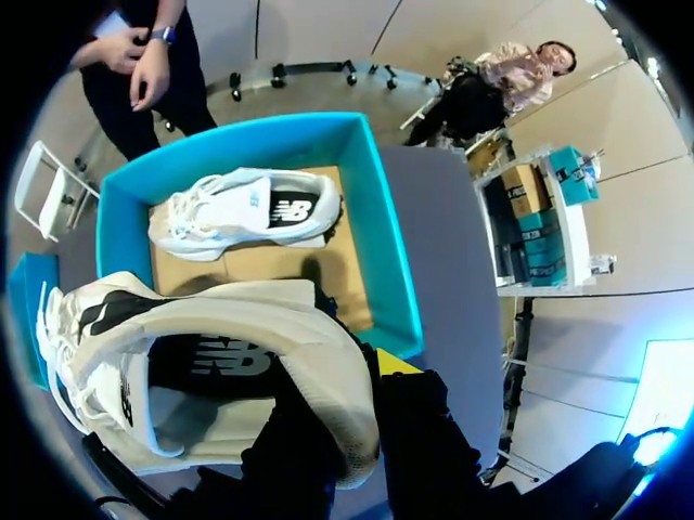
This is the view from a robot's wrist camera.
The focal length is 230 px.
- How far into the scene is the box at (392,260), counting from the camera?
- Roughly 10.2in.
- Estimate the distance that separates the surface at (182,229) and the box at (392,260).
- Roughly 10.2in.
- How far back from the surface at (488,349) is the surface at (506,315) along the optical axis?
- Roughly 42.5in.
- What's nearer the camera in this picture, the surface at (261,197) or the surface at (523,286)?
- The surface at (261,197).
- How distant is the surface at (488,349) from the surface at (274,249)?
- Roughly 19.5in.
